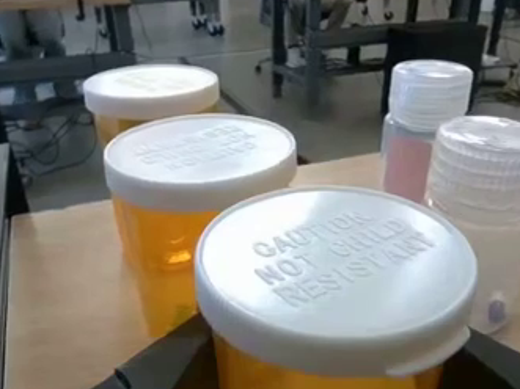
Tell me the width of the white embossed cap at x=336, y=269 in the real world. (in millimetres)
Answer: 43mm
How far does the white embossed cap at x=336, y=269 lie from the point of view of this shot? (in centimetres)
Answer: 8.0cm
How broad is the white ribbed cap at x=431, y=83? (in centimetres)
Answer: 3.2cm
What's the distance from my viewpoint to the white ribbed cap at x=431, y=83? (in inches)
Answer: 7.8in
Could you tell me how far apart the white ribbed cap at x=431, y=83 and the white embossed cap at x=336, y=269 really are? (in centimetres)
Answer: 14.6cm
